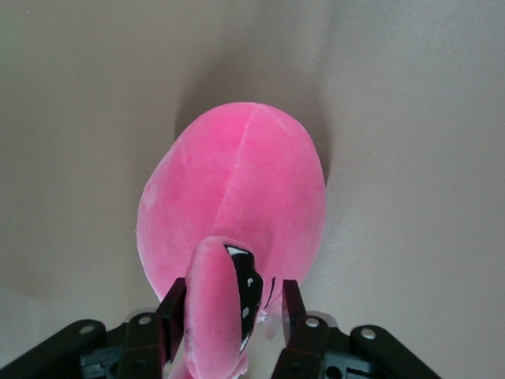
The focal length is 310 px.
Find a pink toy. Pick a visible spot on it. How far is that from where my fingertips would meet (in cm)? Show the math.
Where the fingertips would meet: pixel (235, 308), depth ≈ 16.4 cm
Pink toy: pixel (232, 208), depth ≈ 16.4 cm
Ahead = object depth - fingertip depth = 16.4 - 16.4 = 0.0 cm
Right of the fingertips ≈ -0.2 cm
Down from the fingertips ≈ -5.4 cm
Straight-line distance = √(ahead² + right² + down²) = √(0.0² + (-0.2)² + (-5.4)²) = 5.4 cm
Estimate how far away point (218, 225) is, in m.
0.160
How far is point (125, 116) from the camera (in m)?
0.302
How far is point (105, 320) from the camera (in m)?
0.441
